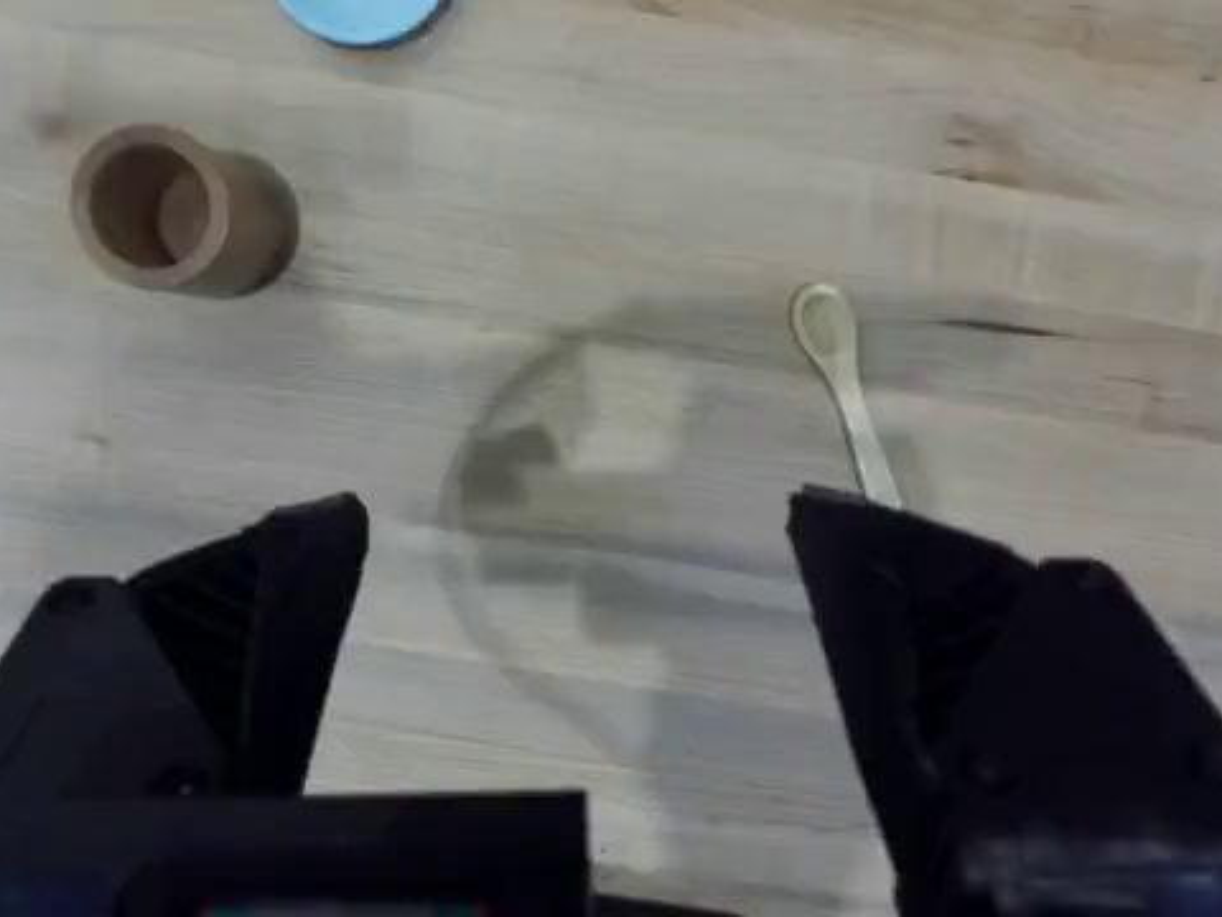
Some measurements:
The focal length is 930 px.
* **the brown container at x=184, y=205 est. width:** 5.5 centimeters
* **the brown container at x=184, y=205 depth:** 39.3 centimeters
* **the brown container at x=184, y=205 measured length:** 8.3 centimeters
